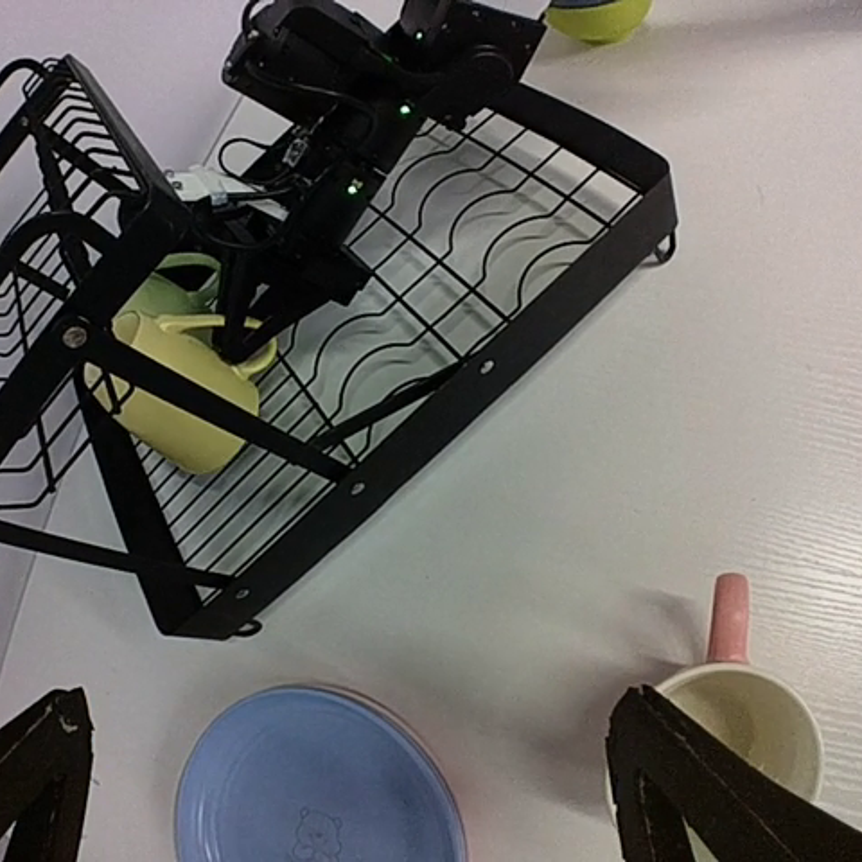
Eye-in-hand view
Pushing the yellow mug rightward: does that bring it nearer the image centre?

Yes

If the yellow mug switched sides relative to the gripper, would it end up on the camera's right?

Yes

